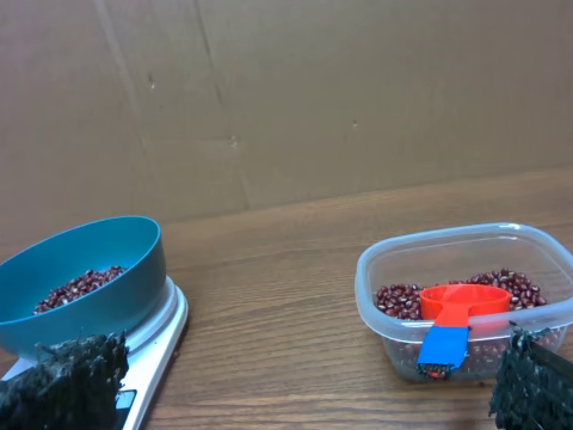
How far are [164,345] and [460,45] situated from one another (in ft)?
1.70

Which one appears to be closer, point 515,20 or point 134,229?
point 134,229

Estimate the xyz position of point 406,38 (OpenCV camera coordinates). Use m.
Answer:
(0.165, -0.242, 0.517)

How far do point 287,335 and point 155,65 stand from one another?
438mm

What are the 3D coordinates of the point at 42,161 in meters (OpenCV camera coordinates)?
(-0.403, -0.088, 0.669)

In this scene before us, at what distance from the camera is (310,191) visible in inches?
24.87

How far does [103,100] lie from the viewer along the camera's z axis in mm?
612

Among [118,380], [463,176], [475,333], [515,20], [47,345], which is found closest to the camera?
[118,380]

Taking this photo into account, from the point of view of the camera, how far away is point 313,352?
0.34m

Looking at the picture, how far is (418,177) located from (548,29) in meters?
0.26

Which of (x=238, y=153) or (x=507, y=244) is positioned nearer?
(x=507, y=244)

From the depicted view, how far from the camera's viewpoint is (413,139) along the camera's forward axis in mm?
574

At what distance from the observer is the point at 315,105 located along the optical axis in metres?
0.57

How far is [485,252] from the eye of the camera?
1.067 ft

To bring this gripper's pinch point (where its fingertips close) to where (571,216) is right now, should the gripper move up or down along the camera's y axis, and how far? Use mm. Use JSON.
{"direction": "up", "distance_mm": 32}

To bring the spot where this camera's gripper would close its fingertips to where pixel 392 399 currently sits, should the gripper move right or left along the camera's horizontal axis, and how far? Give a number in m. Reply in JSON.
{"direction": "right", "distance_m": 0.071}

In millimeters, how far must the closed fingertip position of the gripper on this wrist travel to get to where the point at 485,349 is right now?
198

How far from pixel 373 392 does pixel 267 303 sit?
0.516 ft

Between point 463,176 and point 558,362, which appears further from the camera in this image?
point 463,176

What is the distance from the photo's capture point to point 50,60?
595 millimetres

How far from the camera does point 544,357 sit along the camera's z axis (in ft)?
0.25

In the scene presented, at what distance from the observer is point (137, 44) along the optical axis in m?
0.57

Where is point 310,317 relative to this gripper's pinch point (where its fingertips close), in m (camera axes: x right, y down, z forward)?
(0.018, 0.066, 0.288)

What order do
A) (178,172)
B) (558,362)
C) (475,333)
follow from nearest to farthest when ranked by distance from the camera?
1. (558,362)
2. (475,333)
3. (178,172)

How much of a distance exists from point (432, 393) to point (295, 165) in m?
0.41

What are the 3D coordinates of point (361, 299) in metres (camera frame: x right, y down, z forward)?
(0.054, 0.060, 0.275)

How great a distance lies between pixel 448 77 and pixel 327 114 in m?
0.18
